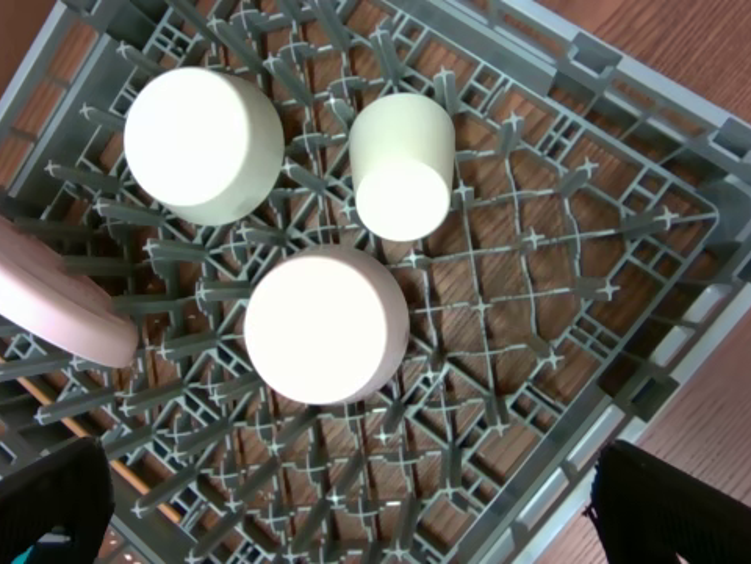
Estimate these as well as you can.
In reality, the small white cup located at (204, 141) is 113 millimeters wide.
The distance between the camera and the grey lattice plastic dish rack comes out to 394 millimeters.
